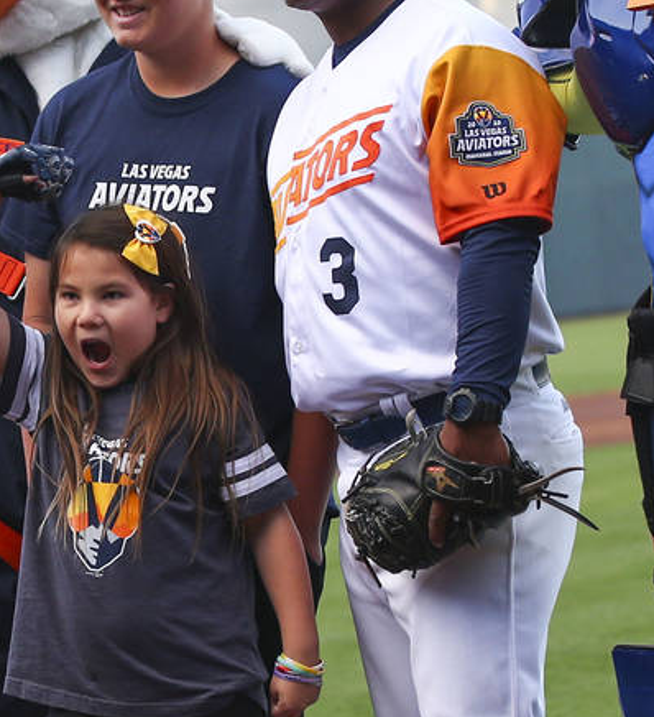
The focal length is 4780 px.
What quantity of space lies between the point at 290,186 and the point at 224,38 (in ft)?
2.53

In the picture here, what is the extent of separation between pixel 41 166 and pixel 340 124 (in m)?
0.58

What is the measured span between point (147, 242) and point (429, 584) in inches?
27.8

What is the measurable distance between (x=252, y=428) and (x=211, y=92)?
28.4 inches

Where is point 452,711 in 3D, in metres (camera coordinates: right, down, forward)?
(0.18, 0.51, 6.89)

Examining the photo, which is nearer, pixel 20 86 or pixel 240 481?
pixel 240 481

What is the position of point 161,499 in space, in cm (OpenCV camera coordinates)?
(-25, 21, 717)

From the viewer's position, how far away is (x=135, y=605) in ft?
23.2

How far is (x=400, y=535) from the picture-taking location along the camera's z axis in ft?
21.9

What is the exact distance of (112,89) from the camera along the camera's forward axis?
26.0 ft

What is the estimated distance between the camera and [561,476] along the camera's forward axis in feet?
23.2

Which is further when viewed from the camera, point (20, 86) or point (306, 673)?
point (20, 86)

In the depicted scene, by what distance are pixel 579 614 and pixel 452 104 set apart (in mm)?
9528

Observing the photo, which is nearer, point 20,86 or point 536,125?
point 536,125

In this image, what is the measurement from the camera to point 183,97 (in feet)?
25.5

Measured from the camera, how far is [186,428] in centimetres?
722

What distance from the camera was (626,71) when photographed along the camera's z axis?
7.04m

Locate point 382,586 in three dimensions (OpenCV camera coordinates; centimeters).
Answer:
(8, 34, 717)

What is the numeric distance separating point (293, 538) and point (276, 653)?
516 mm

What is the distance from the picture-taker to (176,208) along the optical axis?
25.1ft

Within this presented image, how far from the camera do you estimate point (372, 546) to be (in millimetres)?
6742
